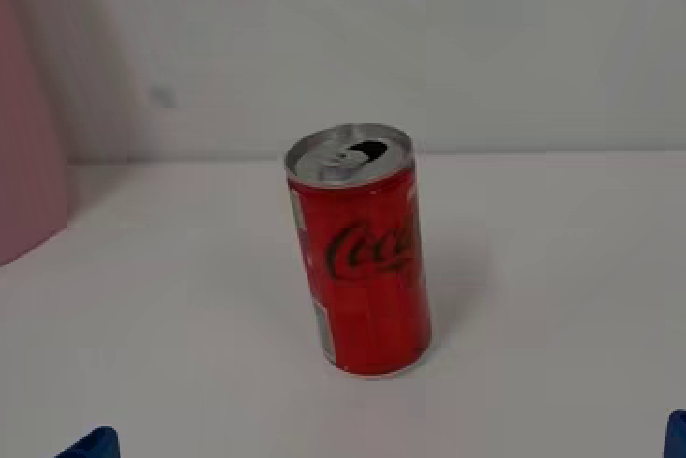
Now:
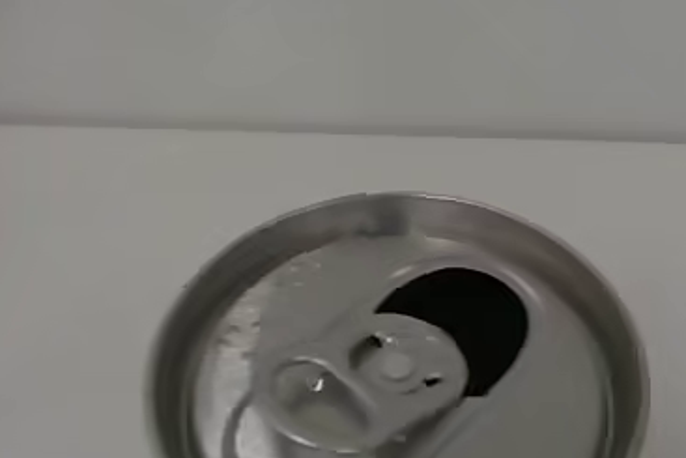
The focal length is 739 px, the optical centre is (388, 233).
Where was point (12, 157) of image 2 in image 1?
[194, 178]
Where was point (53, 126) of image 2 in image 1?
[212, 163]
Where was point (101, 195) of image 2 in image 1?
[246, 192]
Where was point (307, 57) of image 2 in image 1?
[358, 116]
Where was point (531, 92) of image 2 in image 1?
[485, 130]
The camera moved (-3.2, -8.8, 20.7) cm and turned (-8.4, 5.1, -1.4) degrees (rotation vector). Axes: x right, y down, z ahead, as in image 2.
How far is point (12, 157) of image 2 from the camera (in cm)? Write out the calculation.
Match in image 1: (194, 178)
Lens distortion: small
Corrected for the turn = (194, 178) rotated by (8.4, -5.1, 1.4) degrees = (119, 58)
Shift in x = 119 - 12 = 107 px
Pixels from centre = 119 - 388 = -269 px
Depth = (focal length × move right - pixels from centre × move ahead) / shift = (739 × (-3.2) - (-269) × 20.7) / 107 = (-2364.8 - (-5568.3)) / 107 = 3203.5 / 107 = 29.9 cm
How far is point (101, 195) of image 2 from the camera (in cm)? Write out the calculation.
Match in image 1: (246, 192)
Lens distortion: small
Corrected for the turn = (246, 192) rotated by (8.4, -5.1, 1.4) degrees = (175, 75)
Shift in y = 75 - 195 = -120 px
Pixels from centre = 75 - 233 = -158 px
Depth = (focal length × move down - pixels from centre × move ahead) / shift = (739 × (-8.8) - (-158) × 20.7) / (-120) = (-6503.2 - (-3270.6)) / (-120) = -3232.6 / (-120) = 26.9 cm
